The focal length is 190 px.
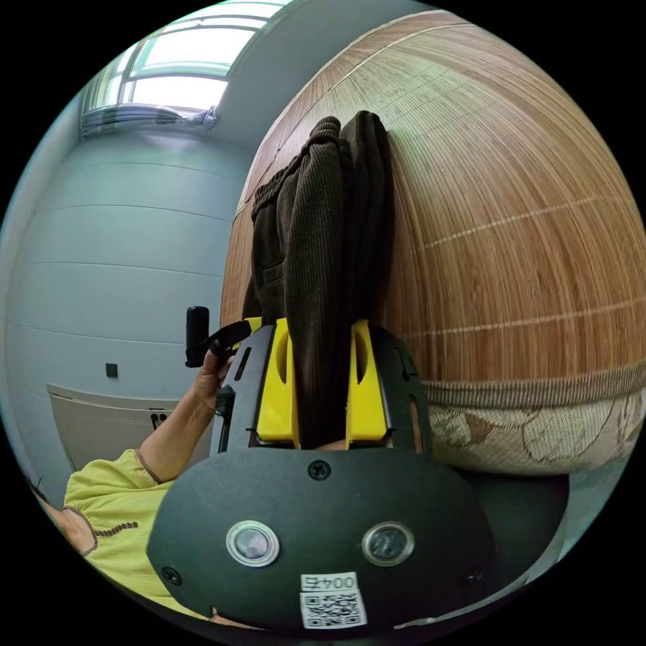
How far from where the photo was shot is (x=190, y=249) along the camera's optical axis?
1.220m

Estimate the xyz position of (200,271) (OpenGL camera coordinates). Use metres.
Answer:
(-1.000, 0.453, -1.284)

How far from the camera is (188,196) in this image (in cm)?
116.1

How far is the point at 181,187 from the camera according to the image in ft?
3.619

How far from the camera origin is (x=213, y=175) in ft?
4.179

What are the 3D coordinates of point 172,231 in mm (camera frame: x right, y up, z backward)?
(-1248, 791, -1112)

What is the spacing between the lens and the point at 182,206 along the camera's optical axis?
1.136m

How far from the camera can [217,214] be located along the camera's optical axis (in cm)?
134.6

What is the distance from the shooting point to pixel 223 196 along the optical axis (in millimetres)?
1357

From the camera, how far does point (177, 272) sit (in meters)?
1.164

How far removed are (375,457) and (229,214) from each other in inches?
77.03

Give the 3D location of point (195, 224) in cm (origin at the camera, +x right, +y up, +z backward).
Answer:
(-110.0, 87.8, -123.0)

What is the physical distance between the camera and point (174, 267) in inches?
45.14
